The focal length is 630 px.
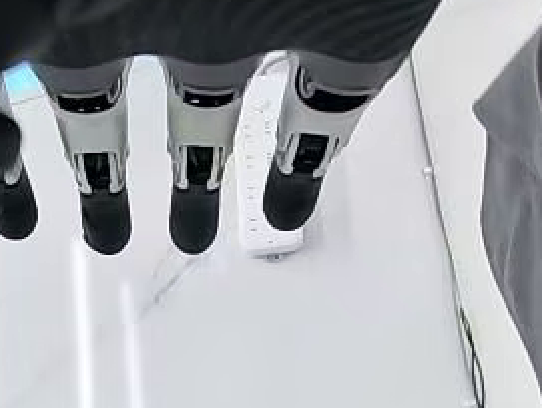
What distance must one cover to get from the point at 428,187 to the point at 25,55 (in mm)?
733

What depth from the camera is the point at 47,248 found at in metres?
0.789

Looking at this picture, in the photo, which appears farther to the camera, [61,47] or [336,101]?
[336,101]

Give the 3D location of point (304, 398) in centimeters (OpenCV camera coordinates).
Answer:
(4.0, 21.2, 68.7)

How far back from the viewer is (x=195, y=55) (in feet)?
0.293

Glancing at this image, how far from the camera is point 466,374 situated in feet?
2.250

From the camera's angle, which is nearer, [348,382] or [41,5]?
[41,5]

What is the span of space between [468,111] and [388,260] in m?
0.185

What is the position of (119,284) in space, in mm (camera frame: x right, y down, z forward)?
(-183, 96, 759)

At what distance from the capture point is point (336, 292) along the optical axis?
73.3cm

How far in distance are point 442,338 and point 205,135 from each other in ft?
1.986

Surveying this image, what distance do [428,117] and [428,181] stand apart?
72 millimetres

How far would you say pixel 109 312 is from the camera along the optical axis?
2.445 ft

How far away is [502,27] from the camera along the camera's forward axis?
0.523 m

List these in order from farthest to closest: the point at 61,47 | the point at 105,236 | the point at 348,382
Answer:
the point at 348,382
the point at 105,236
the point at 61,47

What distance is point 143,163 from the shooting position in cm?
82.5

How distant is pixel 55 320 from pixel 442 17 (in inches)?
20.65

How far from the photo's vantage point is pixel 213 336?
722 millimetres

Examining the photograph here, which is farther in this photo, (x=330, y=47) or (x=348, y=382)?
(x=348, y=382)

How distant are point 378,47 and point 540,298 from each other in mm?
401

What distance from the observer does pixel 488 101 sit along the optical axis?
496 mm

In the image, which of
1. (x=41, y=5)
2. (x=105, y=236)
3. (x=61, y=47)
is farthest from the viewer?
(x=105, y=236)

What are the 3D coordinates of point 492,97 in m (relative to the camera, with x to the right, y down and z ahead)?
(0.146, -0.068, 0.492)
